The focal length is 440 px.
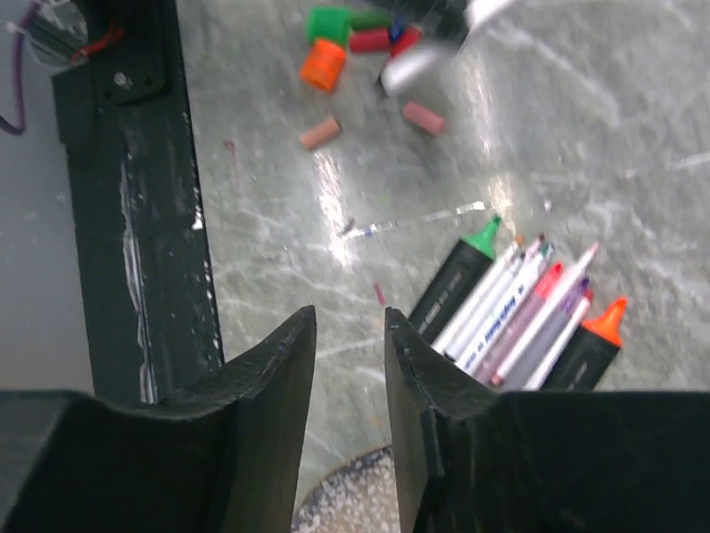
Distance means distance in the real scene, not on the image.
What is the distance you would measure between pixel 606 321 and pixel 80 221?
41.2cm

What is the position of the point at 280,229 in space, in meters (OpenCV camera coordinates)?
(-0.064, -0.027, 0.336)

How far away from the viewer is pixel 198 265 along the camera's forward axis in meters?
0.347

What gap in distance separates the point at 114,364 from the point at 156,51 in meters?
0.261

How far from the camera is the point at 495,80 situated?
308mm

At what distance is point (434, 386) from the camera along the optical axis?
8.1 centimetres

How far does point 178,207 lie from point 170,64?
4.77 inches

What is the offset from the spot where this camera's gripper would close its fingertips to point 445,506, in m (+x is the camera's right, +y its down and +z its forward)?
(0.015, 0.010, -0.099)

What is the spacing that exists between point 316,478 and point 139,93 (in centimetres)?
33.9

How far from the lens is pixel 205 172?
0.353m

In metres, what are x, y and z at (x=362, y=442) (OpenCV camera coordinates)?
(-0.001, 0.127, 0.310)

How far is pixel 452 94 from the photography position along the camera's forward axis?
12.37 inches

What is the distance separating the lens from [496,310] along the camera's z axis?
27.9 cm

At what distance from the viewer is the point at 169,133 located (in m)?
0.361

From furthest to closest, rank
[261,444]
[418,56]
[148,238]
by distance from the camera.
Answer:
[148,238], [418,56], [261,444]

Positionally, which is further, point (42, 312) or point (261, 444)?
point (42, 312)

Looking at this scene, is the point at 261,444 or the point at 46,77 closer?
the point at 261,444

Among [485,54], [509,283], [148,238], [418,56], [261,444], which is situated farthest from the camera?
[148,238]

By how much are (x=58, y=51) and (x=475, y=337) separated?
436mm

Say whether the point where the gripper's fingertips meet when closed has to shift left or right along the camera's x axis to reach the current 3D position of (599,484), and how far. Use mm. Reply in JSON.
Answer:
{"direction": "right", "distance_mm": 22}

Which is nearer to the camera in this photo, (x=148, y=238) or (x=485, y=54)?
(x=485, y=54)

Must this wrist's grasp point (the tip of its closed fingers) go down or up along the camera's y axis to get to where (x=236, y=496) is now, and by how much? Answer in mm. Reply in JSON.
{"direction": "down", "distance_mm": 17}

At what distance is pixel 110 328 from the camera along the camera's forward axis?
35.6cm

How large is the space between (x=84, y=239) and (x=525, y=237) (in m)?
0.354

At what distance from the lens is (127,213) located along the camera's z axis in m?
0.361

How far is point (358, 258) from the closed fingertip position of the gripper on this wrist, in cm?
17.3

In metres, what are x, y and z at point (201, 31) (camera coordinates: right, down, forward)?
(-0.136, -0.196, 0.364)
